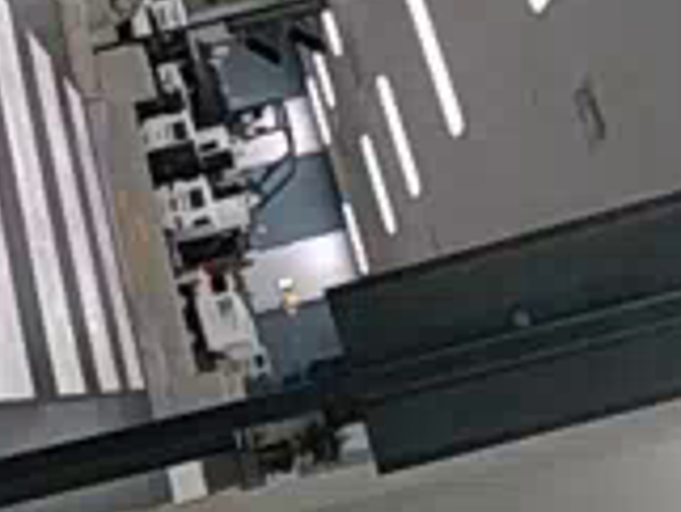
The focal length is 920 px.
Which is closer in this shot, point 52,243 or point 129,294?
point 52,243

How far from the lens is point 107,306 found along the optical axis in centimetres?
574.1

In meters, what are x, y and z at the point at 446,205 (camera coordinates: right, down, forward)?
(0.838, -0.445, 8.078)

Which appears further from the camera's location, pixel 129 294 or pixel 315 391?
pixel 129 294

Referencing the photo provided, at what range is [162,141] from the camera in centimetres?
940.6

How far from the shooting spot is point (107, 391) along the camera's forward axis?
517.1cm

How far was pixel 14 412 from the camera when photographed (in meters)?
3.399

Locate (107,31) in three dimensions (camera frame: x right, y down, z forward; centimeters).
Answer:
(-192.6, -186.1, 732.6)

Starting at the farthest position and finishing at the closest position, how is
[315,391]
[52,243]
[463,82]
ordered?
[463,82] > [52,243] > [315,391]

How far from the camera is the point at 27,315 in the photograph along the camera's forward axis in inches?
151.39

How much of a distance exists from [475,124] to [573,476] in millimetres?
4404

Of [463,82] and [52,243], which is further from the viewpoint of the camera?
[463,82]

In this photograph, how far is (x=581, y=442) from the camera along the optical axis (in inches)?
98.13

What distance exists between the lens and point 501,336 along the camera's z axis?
1650mm

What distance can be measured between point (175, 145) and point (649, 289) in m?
8.145

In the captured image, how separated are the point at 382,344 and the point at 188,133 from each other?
8.068 metres

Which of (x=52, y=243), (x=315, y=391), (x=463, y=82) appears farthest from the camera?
(x=463, y=82)

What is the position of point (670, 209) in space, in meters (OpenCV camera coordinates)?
(0.576, -0.092, 1.810)

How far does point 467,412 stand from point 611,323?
285 mm

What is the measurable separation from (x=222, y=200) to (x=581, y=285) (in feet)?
27.264

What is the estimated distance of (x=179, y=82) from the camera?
30.563 ft

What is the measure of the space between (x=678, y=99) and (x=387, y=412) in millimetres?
2529

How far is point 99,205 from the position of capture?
6.257m
